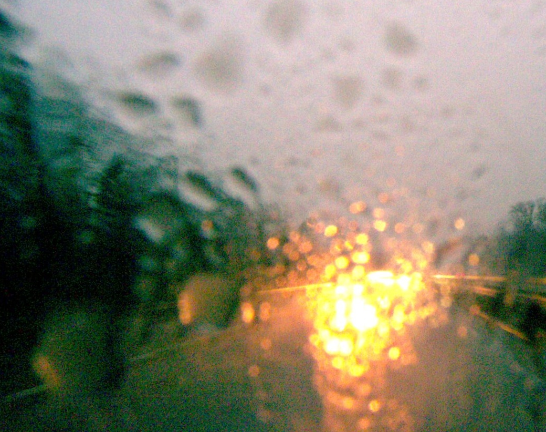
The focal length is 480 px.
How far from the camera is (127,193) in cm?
4331

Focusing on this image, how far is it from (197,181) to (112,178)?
37019 millimetres

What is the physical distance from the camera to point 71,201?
4629cm

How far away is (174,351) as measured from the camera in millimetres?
12128

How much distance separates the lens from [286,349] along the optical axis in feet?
36.7

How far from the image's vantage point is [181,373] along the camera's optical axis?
9.08 meters

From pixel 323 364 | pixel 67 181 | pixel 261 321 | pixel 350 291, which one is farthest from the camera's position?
pixel 67 181

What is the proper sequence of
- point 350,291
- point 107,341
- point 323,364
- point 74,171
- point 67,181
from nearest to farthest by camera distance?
point 323,364, point 107,341, point 350,291, point 74,171, point 67,181

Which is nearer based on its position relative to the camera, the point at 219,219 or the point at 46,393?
the point at 46,393

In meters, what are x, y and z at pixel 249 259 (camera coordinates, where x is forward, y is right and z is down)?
(44.68, -1.92, 4.00)

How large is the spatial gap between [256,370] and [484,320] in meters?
9.36

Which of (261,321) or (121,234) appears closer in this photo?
(261,321)

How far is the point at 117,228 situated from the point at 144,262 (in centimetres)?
2421

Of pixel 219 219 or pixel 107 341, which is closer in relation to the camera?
pixel 107 341

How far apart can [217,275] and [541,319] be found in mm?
38495

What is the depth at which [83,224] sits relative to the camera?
40.7 meters

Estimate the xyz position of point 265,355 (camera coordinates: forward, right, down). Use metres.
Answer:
(10.38, -0.15, 2.97)

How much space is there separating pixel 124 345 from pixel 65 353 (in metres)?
1.44

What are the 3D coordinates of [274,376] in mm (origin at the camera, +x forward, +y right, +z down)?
(8036, 18, 2683)

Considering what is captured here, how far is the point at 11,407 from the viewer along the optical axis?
768 centimetres

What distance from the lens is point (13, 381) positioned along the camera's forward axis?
9746mm

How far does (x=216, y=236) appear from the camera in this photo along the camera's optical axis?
1861 inches

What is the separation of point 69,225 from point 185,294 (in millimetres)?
18121
